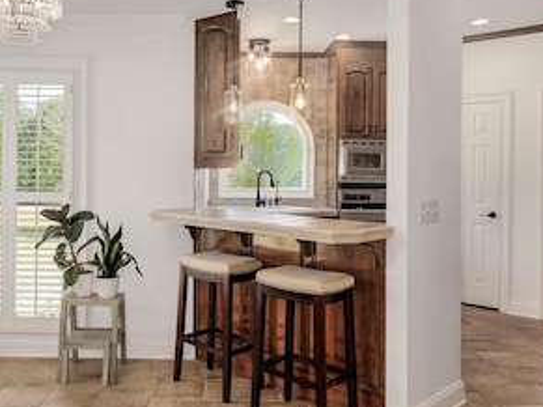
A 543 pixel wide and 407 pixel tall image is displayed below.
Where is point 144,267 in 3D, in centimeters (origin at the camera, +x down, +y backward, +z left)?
(48, -440, 96)

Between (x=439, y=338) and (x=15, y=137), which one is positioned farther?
(x=15, y=137)

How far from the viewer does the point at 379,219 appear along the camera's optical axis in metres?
3.98

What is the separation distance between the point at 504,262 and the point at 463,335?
41.5 inches

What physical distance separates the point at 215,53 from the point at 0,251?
7.01 ft

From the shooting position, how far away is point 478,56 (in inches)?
233

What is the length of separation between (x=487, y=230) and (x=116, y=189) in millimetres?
3608

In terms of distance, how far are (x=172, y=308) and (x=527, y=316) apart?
11.0ft

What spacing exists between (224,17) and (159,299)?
6.93 ft

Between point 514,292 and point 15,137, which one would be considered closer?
point 15,137

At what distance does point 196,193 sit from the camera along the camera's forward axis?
4.48 m

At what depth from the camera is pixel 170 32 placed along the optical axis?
435cm

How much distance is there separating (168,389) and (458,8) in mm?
2900

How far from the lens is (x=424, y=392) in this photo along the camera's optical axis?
3308mm

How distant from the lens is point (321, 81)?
6451mm

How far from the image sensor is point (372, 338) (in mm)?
3350

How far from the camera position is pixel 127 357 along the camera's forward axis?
4359 millimetres

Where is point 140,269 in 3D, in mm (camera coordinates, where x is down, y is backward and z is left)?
(493, -4394, 983)

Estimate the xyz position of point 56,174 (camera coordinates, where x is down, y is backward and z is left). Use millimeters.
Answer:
(-214, -4284, 1587)

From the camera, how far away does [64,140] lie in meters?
4.29

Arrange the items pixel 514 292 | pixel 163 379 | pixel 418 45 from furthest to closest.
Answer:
pixel 514 292 > pixel 163 379 > pixel 418 45

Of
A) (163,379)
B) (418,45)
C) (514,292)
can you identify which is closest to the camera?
(418,45)

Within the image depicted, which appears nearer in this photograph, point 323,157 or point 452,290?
point 452,290
